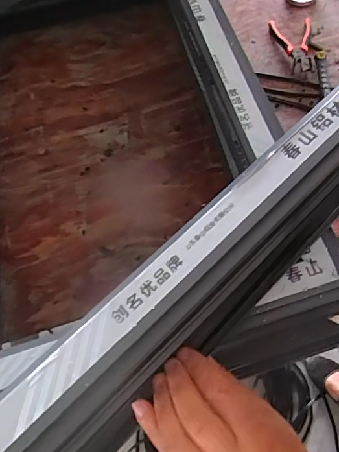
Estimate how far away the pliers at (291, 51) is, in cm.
90.3
